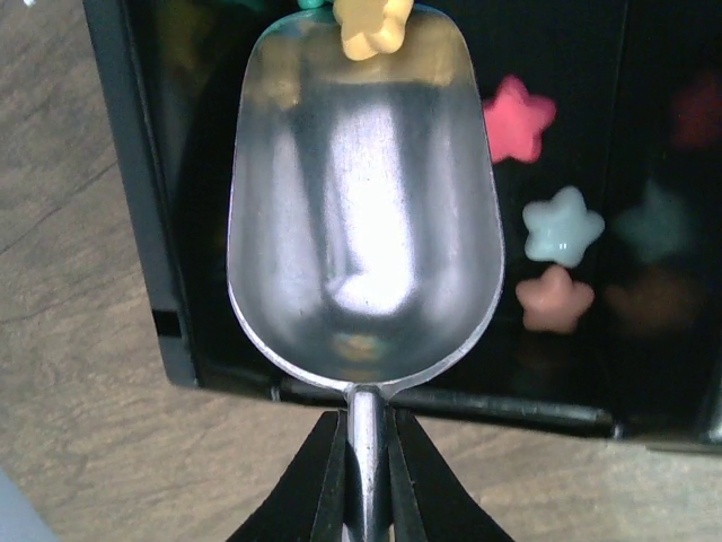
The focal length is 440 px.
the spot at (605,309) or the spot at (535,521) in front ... the spot at (605,309)
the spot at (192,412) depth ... 8.6 in
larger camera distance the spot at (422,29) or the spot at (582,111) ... the spot at (582,111)
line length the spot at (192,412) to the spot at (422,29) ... 7.8 in
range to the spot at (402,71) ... 4.2 in
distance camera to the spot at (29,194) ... 7.8 in
